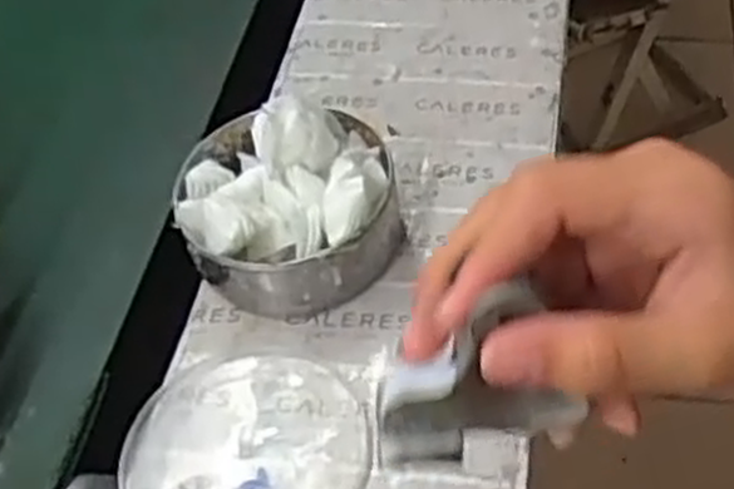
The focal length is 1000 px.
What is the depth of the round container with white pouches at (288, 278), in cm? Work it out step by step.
Endpoints: (173, 215), (402, 215)
Actual size ~ 12.7 cm
Size in pixels = 402 - 173 = 229 px
Distance = focal length * actual size / size in pixels = 1000 * 12.7 / 229 = 55.5 cm
